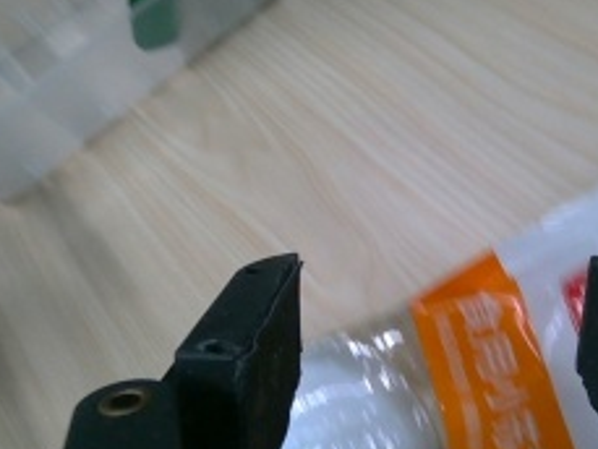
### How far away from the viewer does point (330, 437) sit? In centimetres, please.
The camera is 17.9 centimetres from point (330, 437).

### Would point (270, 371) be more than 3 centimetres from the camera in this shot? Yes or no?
yes

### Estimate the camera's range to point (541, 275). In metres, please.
0.184 metres or so.

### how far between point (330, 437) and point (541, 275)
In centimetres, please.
8.9 centimetres

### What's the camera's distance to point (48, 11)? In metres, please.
About 0.415 metres from the camera.

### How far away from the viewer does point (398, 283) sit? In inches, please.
9.4 inches, roughly.

